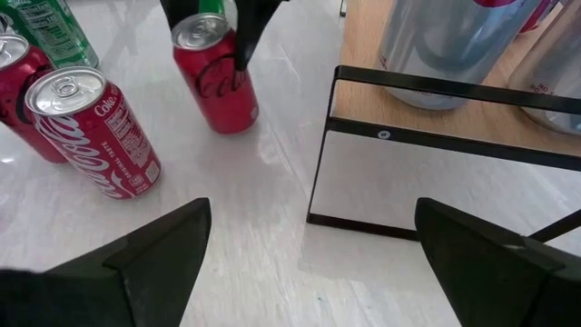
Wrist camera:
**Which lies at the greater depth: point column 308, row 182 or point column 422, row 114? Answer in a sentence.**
Point column 308, row 182 is the more distant one.

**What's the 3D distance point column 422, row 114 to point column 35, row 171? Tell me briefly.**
About 15.4 inches, straight-line.

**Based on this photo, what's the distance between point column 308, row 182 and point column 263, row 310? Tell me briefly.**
About 5.3 inches, straight-line.

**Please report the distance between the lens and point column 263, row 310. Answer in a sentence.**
It's roughly 9.8 inches from the lens.

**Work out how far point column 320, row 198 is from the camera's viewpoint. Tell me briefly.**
About 10.3 inches.

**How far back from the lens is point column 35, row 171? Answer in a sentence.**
The depth is 12.6 inches.

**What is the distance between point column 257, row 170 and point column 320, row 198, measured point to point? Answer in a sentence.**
I'd say 3.8 inches.

